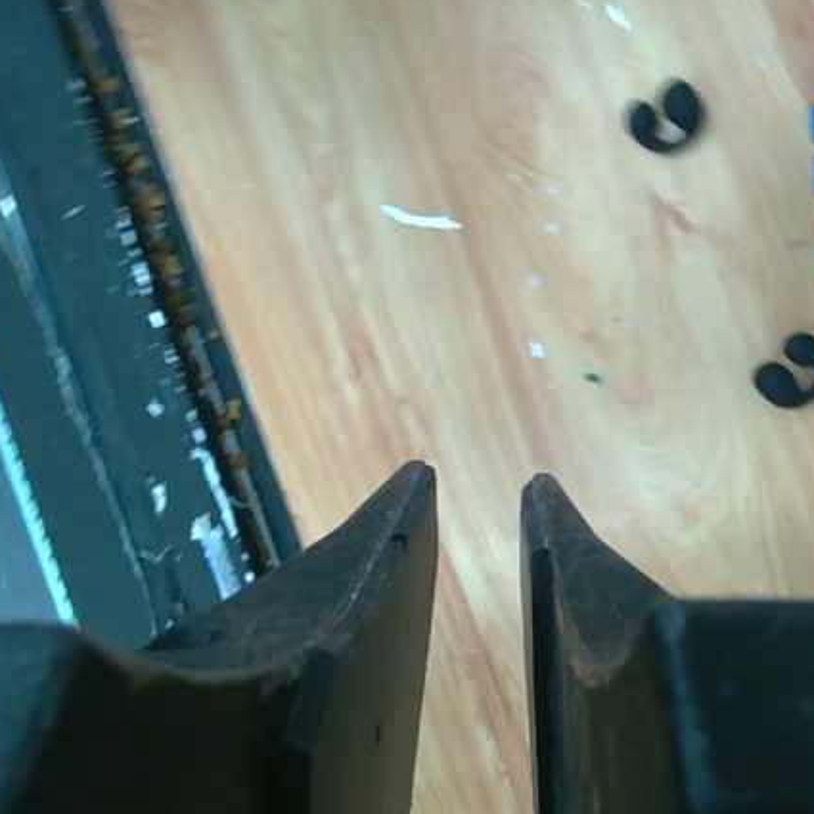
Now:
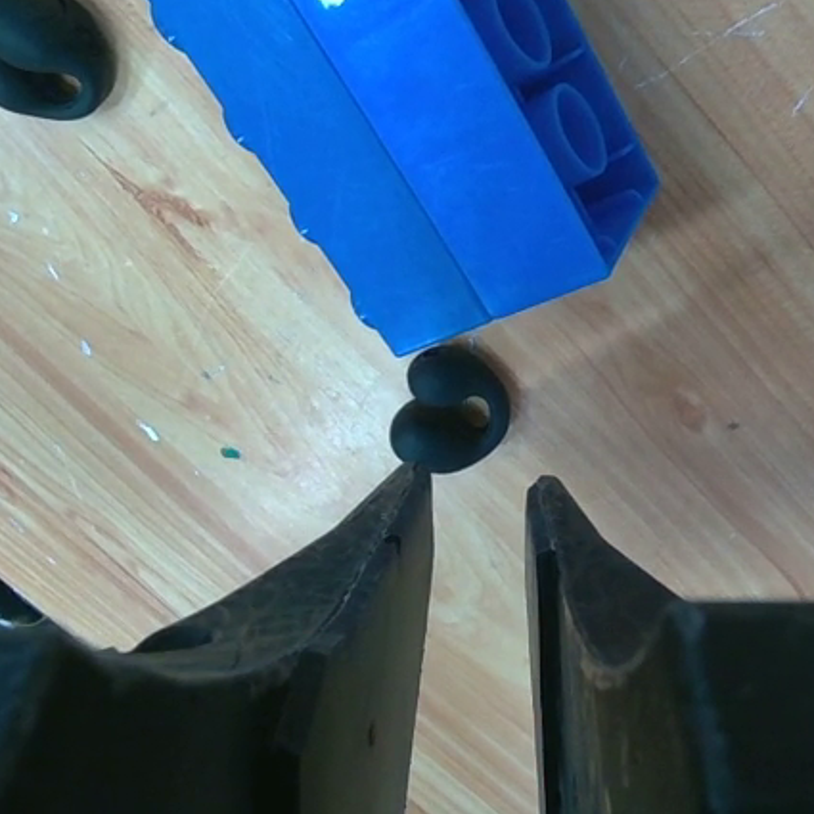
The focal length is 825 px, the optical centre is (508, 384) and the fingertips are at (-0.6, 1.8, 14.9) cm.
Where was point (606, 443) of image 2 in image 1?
out of view
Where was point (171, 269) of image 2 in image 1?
[645, 248]
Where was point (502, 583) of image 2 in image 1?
[743, 515]
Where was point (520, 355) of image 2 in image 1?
out of view
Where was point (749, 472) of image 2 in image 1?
out of view
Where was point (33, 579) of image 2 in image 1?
[304, 452]
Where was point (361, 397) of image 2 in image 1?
[721, 361]
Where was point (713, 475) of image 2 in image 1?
out of view
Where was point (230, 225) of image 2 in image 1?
[706, 236]
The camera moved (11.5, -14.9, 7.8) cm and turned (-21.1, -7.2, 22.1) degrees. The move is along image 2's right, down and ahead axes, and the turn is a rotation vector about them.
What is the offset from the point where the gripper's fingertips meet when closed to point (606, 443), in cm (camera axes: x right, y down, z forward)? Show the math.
Match in image 1: out of view, so can't triangulate
Estimated depth ≈ 16.4 cm
Right of the camera = (x − centre x) × depth / focal length = (606 − 508) × 16.4 / 825 = 1.9 cm
Down from the camera = (y − centre y) × depth / focal length = (443 − 384) × 16.4 / 825 = 1.2 cm
Offset = (right, down, depth) − fingertips = (1.9, 1.2, 16.4) − (-0.6, 1.8, 14.9) = (2.5, -0.6, 1.5) cm
Would closing now pinch that exact spot? maybe
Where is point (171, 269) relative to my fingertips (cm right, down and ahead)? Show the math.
Match in image 1: (645, 248)
Lens distortion: small
With the camera's turn undone = (645, 248) rotated by (21.1, 7.2, -22.1) degrees = (644, -178)
Shift in x = 644 − 171 = 473 px
Pixels from centre = 644 − 508 = 136 px
Depth = (focal length × move right − pixels from centre × move ahead) / shift = (825 × 11.5 − 136 × 7.8) / 473 = (9487.5 − 1060.8) / 473 = 8426.7 / 473 = 17.8 cm
Right of the camera = (x − centre x) × depth / focal length = (171 − 508) × 17.8 / 825 = -7.3 cm
Down from the camera = (y − centre y) × depth / focal length = (269 − 384) × 17.8 / 825 = -2.5 cm
Offset = (right, down, depth) − fingertips = (-7.3, -2.5, 17.8) − (-0.6, 1.8, 14.9) = (-6.7, -4.3, 2.9) cm
Would closing now pinch that exact spot? no
